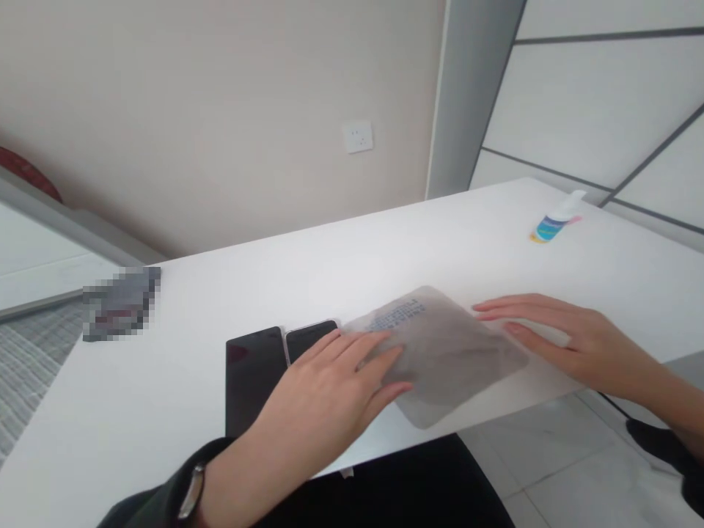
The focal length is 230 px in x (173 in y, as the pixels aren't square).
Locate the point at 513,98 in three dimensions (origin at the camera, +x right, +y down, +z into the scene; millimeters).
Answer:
(367, -497, 519)

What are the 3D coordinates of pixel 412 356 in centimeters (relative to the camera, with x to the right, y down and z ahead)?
(7.0, 14.2, 25.9)

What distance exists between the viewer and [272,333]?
30.5 centimetres

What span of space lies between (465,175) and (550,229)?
0.522m

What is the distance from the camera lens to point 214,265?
446 millimetres

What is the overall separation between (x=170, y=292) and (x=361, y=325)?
0.370m

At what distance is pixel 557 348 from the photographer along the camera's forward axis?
0.188 m

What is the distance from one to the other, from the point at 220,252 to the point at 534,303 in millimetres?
486

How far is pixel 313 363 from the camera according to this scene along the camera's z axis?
196 millimetres

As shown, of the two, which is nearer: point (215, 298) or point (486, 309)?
point (486, 309)

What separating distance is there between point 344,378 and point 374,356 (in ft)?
0.128

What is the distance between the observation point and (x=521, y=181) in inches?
18.70

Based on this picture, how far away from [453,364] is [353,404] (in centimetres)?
13.5

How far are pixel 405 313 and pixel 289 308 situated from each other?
200mm

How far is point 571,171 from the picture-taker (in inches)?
18.84

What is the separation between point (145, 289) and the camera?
43.1cm

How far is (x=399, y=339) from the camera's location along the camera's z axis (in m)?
0.275

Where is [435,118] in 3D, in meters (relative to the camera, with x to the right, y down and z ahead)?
(0.248, -0.563, 0.683)

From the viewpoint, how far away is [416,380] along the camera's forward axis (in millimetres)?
241
